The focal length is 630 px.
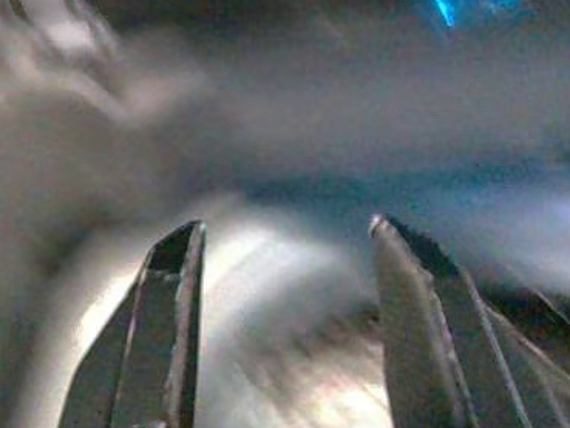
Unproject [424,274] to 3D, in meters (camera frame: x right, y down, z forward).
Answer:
(0.018, 0.008, 0.087)

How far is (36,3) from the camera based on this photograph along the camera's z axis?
279mm

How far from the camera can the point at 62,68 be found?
0.907ft

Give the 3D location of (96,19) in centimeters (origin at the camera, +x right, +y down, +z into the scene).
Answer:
(-8.7, -9.0, 27.9)

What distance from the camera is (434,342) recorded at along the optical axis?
0.080 metres

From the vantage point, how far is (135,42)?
0.281 meters

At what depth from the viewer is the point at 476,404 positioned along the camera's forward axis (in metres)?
0.073

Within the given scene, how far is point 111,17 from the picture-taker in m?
0.278

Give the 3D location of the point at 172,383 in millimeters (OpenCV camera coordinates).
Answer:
(-13, 19, 72)

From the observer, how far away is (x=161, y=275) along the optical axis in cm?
8.7

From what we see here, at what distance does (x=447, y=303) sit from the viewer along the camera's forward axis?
0.271ft

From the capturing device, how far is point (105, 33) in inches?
11.03
